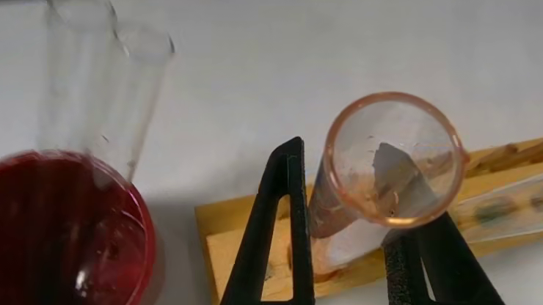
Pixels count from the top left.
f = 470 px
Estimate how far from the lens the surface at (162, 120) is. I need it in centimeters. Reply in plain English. The surface at (162, 120) sits 30.2 cm from the camera.
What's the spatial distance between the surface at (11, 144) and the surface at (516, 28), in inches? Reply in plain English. distance from the surface at (11, 144) to the surface at (516, 28) is roughly 14.2 in
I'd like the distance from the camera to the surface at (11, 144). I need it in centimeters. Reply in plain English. Measured from the camera, the surface at (11, 144) is 28.7 cm away.
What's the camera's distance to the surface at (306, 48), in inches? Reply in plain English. In camera coordinates, the surface at (306, 48) has a depth of 13.0 in.
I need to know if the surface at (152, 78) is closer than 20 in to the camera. yes
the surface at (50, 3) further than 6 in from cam yes
